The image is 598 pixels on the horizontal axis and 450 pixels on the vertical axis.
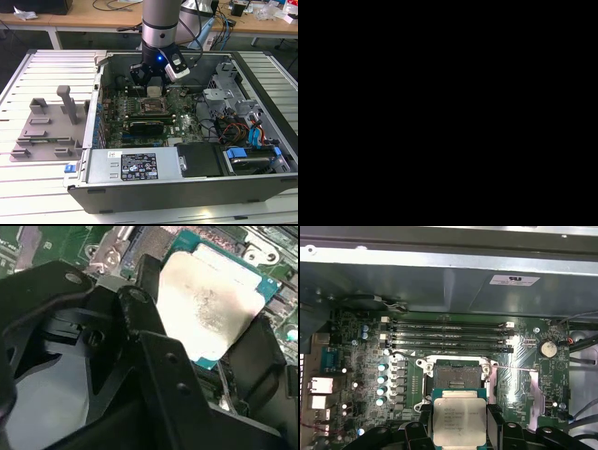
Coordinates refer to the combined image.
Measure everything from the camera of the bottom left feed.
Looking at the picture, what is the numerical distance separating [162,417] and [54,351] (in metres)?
0.047

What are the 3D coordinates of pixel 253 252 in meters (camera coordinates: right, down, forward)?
(0.062, -0.050, 0.206)

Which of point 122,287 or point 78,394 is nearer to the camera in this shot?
point 122,287

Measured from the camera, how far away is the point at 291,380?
0.366ft

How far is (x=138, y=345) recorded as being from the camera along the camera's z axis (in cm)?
9.0

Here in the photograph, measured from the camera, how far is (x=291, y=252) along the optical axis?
0.210m

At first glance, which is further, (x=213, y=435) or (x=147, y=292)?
(x=147, y=292)

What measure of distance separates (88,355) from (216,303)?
0.190 ft

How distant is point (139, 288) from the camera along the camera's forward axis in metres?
0.121

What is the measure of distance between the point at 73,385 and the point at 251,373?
0.131 metres

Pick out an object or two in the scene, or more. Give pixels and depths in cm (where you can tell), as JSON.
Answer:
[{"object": "socket", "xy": [174, 227]}, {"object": "cpu", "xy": [205, 308], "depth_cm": 14.2}]

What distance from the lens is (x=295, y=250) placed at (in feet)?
0.684

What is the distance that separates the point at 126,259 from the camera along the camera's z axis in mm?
220

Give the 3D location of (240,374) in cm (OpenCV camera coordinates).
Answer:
(3.6, 1.4, 14.0)

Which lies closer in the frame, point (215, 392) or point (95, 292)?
point (95, 292)

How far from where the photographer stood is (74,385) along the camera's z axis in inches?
9.18

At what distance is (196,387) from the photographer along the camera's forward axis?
8.1 centimetres
